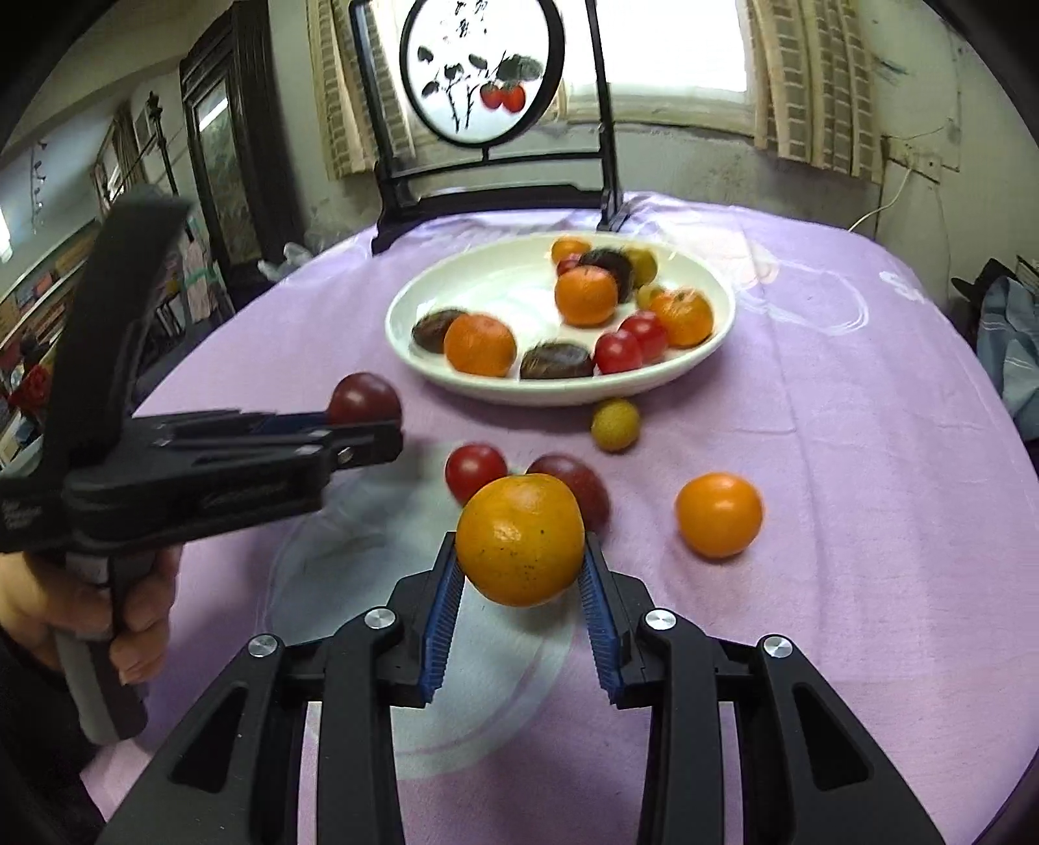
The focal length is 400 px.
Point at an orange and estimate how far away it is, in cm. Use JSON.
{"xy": [520, 540], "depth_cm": 9.7}
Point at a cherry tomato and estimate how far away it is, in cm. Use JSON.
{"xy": [476, 470], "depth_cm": 17.7}
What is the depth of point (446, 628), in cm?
8.6
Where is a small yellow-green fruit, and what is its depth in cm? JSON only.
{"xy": [615, 424], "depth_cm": 19.3}
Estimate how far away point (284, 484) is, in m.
0.099
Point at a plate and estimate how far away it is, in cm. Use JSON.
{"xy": [455, 273], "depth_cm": 34.2}
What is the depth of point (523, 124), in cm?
37.1
